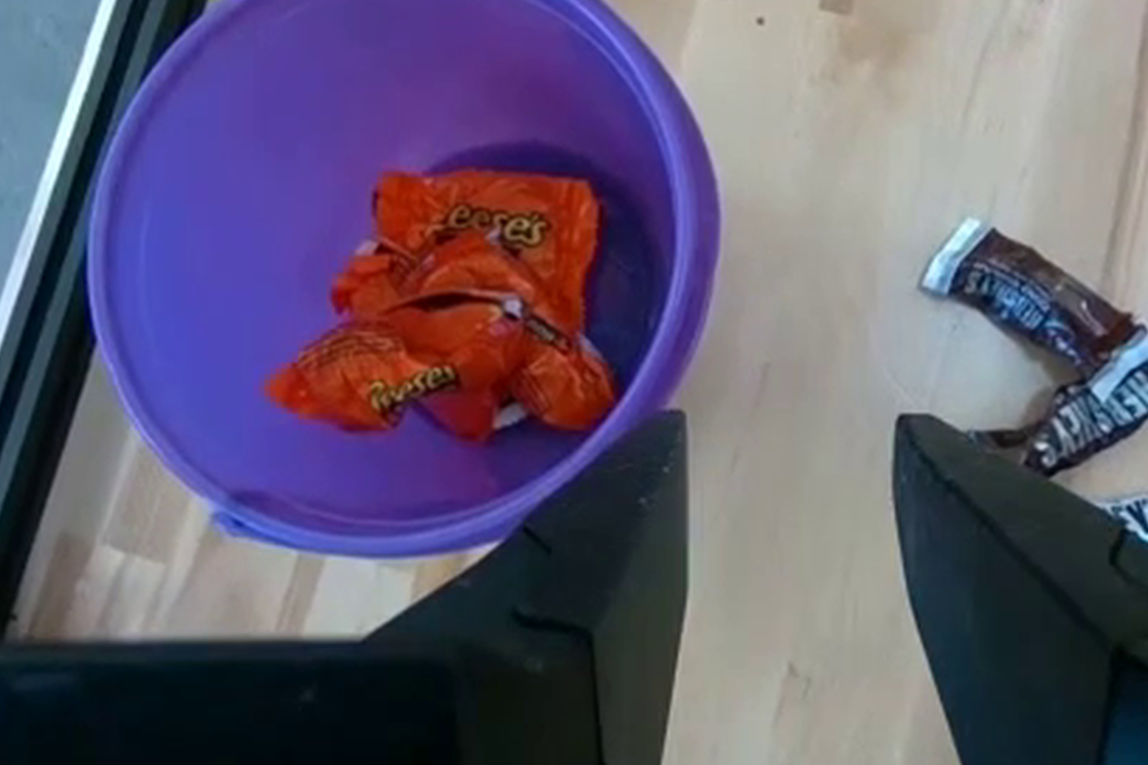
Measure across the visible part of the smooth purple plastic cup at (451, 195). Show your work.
True size ≈ 14.8 cm
Edge pixels: (147, 441), (642, 42)
Apparent size = sqrt((642 - 147)^2 + (441 - 42)^2) = 636 px
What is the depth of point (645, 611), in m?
0.07
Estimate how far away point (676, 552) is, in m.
0.09
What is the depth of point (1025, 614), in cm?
7.1
